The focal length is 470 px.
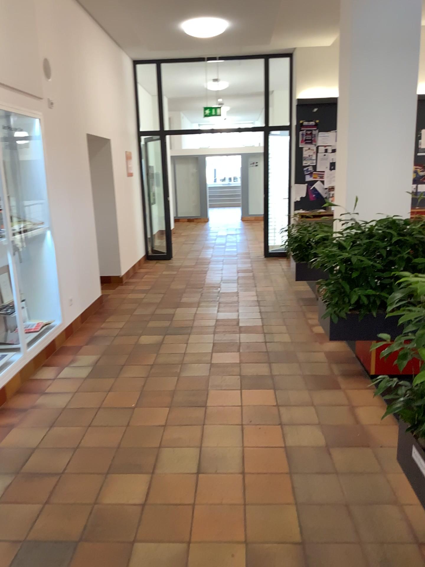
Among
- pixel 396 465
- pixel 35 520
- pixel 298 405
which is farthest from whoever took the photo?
pixel 298 405

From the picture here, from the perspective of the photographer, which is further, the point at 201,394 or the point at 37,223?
the point at 37,223

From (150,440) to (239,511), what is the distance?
0.82m

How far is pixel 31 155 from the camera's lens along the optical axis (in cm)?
432

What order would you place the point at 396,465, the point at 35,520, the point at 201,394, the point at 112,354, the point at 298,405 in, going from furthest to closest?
the point at 112,354, the point at 201,394, the point at 298,405, the point at 396,465, the point at 35,520

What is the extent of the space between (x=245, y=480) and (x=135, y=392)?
4.31ft

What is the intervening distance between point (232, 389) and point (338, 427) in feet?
2.85

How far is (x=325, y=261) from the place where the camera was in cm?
369

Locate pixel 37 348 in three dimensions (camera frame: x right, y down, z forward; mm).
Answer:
(-1532, 620, 4145)

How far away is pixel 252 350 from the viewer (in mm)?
4289

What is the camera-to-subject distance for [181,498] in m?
2.39

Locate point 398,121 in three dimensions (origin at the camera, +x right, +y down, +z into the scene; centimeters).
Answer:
(166, -138, 417)

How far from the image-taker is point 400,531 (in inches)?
83.7

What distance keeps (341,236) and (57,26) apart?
3.46m

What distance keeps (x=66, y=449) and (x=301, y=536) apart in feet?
4.82

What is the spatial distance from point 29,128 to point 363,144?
9.93 feet

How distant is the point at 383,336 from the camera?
2.56 m

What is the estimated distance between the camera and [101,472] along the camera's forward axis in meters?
2.62

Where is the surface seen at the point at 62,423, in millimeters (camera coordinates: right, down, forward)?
(-998, 972, 3139)

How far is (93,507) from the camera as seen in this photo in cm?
235

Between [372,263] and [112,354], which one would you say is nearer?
[372,263]

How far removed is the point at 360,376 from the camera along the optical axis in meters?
3.66

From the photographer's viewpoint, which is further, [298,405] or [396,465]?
[298,405]
